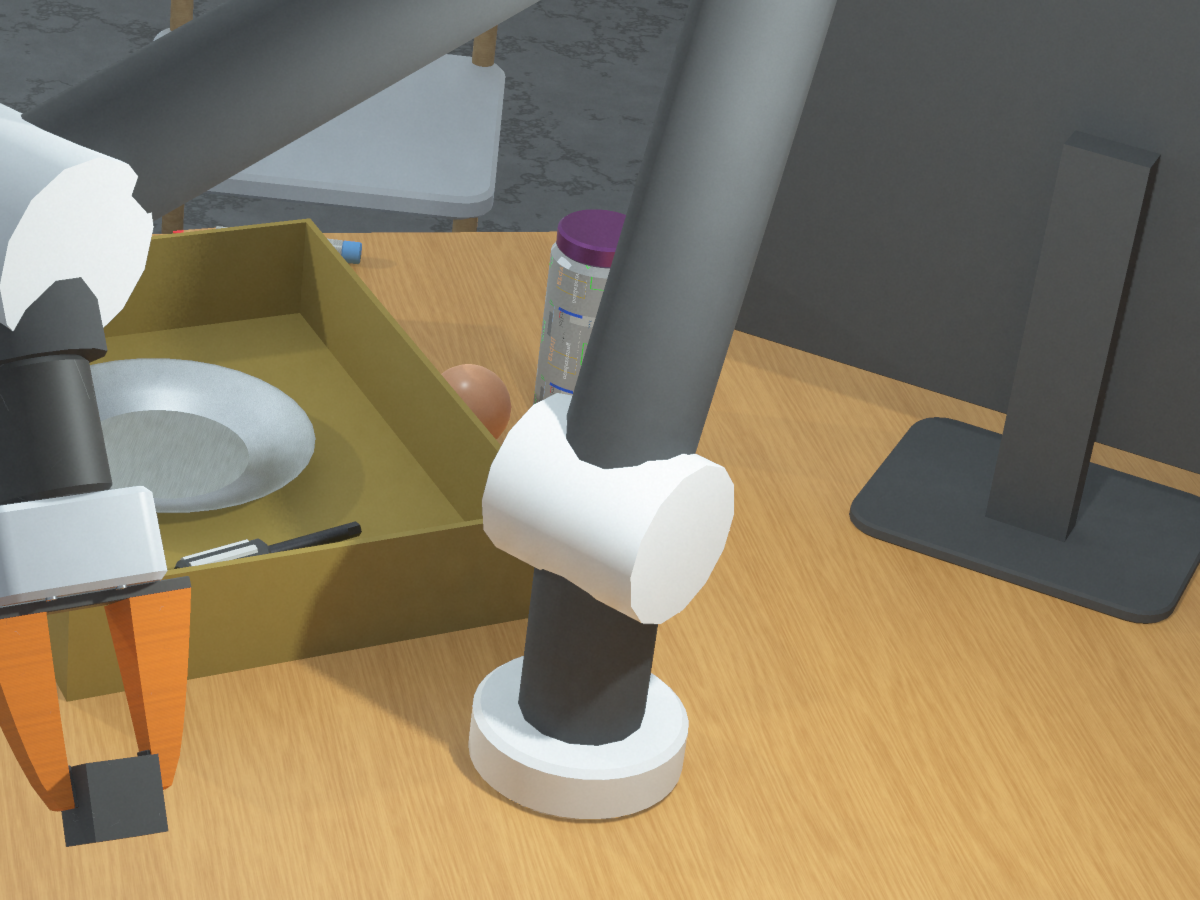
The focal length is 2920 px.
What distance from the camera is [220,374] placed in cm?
194.6

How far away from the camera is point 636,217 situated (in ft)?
4.953

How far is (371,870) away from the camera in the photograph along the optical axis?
1.551 metres

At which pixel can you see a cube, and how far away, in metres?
(116,801), 1.291 metres

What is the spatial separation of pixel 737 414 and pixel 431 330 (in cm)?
23.0

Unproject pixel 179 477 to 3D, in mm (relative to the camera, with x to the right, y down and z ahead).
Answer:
(-268, 18, 1855)

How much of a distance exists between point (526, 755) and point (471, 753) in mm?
52

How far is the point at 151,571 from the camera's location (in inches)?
51.85

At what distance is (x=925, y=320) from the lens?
190.7 cm

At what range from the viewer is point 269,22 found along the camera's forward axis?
1.336 m

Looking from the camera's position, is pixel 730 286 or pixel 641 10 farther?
pixel 641 10

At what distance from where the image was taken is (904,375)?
6.335 feet

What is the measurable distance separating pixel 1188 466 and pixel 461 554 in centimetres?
48.6

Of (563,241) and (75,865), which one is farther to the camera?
(563,241)

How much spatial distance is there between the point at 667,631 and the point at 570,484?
0.879 feet

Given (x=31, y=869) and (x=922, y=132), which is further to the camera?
(x=922, y=132)

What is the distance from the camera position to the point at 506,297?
6.998 ft

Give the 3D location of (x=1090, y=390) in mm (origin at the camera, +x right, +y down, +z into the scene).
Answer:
(311, -38, 1849)
